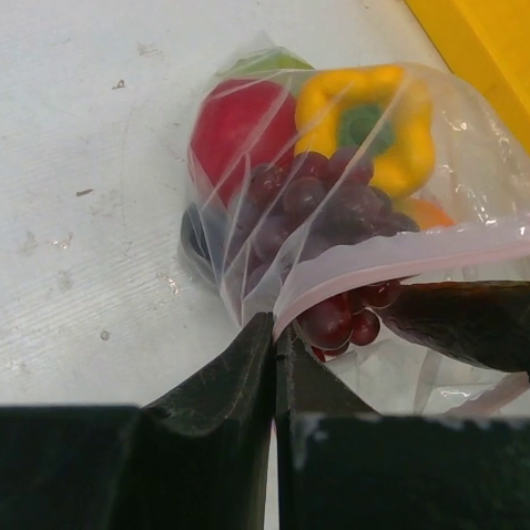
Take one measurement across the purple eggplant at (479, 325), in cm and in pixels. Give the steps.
Real span ≈ 3.9 cm
Endpoints: (479, 282), (479, 366)
Span in the image = 366 − 282 = 84 px
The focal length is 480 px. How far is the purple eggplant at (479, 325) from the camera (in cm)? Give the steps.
Distance from the camera = focal length × real span / span in the image = 480 × 3.9 / 84 = 22.3 cm
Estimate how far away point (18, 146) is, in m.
0.356
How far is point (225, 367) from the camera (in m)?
0.098
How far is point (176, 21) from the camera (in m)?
0.399
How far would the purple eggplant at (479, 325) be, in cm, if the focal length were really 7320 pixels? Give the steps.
Distance from the camera = focal length × real span / span in the image = 7320 × 3.9 / 84 = 339.9 cm
